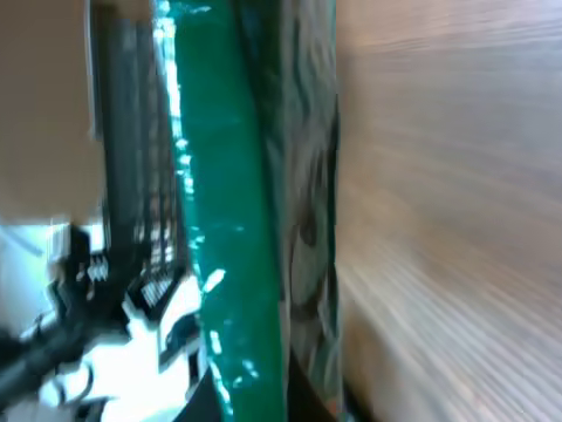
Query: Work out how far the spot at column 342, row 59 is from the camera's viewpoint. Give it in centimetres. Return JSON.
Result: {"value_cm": 42.7}
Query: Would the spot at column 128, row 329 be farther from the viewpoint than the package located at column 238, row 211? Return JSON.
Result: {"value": true}
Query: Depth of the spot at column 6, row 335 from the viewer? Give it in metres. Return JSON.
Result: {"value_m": 0.331}
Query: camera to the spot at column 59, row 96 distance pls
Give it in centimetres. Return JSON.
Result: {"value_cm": 77.0}
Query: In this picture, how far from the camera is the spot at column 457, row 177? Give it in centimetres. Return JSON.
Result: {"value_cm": 27.4}
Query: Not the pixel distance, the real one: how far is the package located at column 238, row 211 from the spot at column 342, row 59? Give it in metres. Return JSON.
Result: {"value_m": 0.409}
